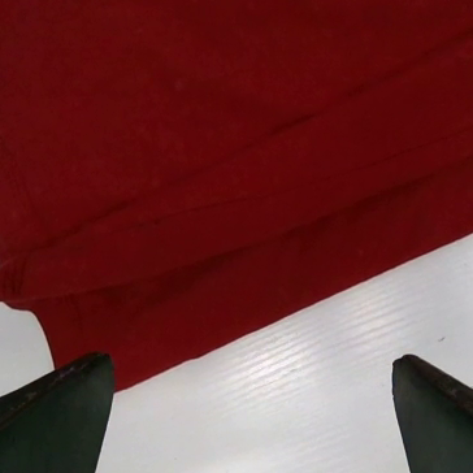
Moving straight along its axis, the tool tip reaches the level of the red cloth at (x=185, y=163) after 4.9 in.
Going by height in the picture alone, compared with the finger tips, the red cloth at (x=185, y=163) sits higher.
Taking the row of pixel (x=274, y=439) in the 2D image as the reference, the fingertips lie above it.
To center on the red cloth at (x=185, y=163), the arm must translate left.
